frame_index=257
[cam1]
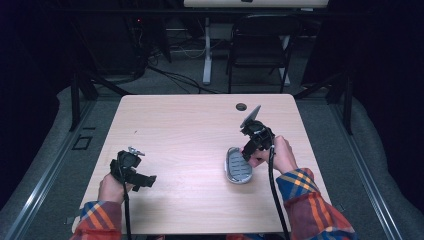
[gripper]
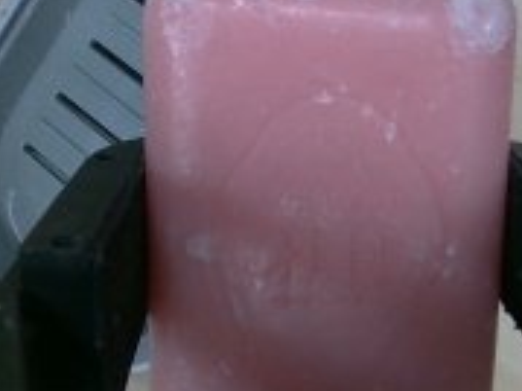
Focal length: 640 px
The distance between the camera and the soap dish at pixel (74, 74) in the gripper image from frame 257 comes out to 16 centimeters.
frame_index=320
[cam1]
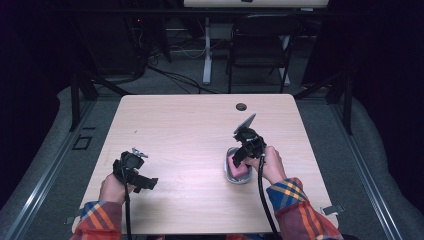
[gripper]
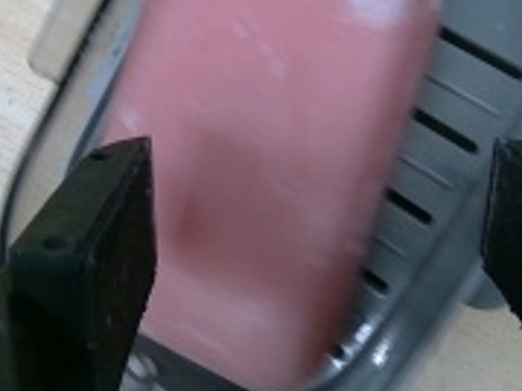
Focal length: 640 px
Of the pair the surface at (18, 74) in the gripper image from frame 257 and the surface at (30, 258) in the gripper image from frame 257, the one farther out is the surface at (18, 74) in the gripper image from frame 257.
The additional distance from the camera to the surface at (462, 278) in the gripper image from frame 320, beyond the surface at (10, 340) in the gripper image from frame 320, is 5 centimeters.
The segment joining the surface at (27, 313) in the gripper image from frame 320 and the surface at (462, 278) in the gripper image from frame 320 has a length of 7 centimeters.
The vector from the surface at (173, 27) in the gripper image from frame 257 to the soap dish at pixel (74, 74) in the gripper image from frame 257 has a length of 9 centimeters.
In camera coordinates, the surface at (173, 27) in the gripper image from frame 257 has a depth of 8 centimeters.
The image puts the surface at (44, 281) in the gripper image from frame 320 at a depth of 7 centimeters.
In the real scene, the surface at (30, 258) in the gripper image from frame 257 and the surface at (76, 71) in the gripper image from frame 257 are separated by 10 centimeters, point to point.
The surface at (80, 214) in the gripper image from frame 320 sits 8 centimeters from the camera.
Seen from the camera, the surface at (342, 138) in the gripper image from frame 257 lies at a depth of 8 centimeters.
